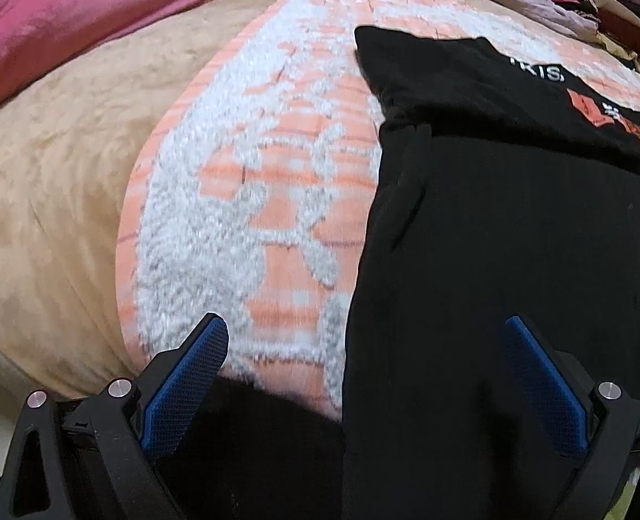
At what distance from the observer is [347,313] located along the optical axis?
0.509ft

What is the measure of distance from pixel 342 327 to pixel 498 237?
90mm

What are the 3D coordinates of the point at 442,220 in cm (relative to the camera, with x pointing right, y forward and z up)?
(5.9, 15.5, 1.9)

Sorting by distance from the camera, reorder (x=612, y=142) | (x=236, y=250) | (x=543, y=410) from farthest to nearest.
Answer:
1. (x=612, y=142)
2. (x=236, y=250)
3. (x=543, y=410)

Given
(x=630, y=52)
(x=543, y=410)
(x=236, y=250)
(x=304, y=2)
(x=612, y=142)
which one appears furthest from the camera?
(x=630, y=52)

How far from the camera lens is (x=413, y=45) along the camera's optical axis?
0.251m

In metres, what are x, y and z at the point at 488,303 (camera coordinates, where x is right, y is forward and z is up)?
(0.075, 0.139, -0.021)

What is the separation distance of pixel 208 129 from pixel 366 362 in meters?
0.164

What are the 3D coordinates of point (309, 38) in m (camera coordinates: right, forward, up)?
(-0.017, 0.301, 0.228)

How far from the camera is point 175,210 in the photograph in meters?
0.165

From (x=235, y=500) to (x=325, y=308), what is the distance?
9.8 cm

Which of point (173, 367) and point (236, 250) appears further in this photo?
point (236, 250)

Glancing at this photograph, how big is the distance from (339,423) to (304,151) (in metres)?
0.145

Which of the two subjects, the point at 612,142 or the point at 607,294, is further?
the point at 612,142

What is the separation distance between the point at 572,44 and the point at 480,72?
0.689 meters

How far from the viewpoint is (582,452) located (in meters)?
0.047

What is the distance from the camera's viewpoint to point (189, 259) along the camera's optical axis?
157 mm

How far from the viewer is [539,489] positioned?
3.95 inches

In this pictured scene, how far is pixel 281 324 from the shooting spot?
15.1 centimetres

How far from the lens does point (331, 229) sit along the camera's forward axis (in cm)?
16.9

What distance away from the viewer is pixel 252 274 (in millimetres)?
157

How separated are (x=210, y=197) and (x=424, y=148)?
121mm

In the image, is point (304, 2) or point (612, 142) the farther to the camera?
point (304, 2)
